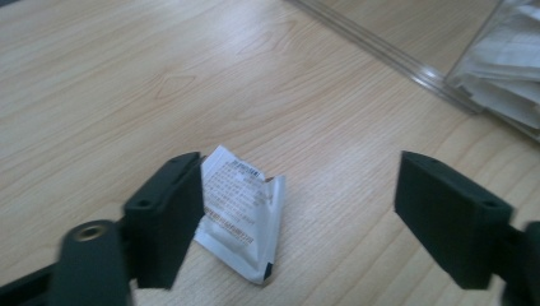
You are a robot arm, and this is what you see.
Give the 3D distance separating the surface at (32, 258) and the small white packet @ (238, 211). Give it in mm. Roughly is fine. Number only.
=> 103
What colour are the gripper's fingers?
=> The gripper's fingers are black.
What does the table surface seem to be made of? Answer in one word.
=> Wood
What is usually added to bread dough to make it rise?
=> Yeast
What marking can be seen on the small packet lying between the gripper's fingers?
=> It has several lines of small printed text on it.
